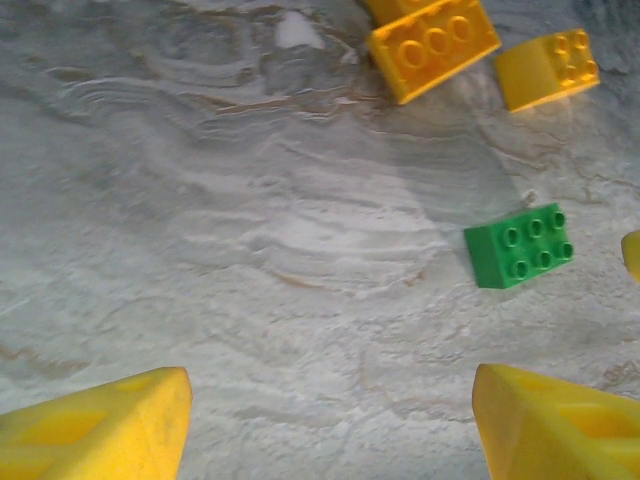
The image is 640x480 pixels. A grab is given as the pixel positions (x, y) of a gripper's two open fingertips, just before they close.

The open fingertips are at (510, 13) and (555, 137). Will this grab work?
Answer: Yes

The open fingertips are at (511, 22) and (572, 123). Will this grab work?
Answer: Yes

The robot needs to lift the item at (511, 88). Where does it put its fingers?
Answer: [[527, 28], [554, 119]]

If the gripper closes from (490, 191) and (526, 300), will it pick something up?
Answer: Yes

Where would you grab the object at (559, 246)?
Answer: [[497, 194], [525, 294]]

